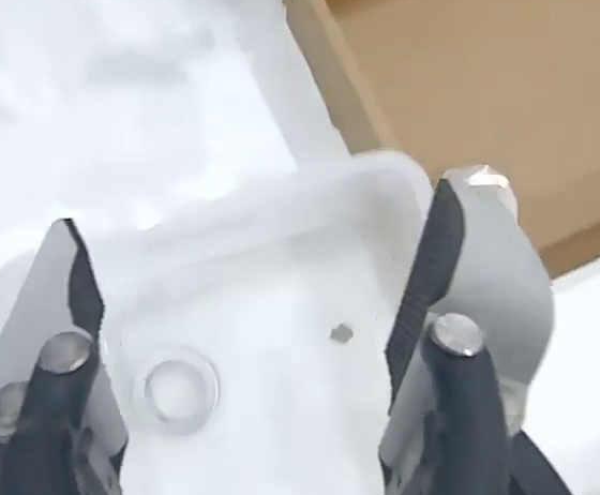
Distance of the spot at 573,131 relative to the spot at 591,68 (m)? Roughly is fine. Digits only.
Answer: 0.05
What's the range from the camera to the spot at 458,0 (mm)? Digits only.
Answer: 330
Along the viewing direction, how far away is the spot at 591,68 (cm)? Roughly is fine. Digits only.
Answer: 33
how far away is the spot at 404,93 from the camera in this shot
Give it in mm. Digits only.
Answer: 324
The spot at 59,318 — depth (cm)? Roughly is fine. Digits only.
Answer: 9
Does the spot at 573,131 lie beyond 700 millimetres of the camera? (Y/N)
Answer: N.
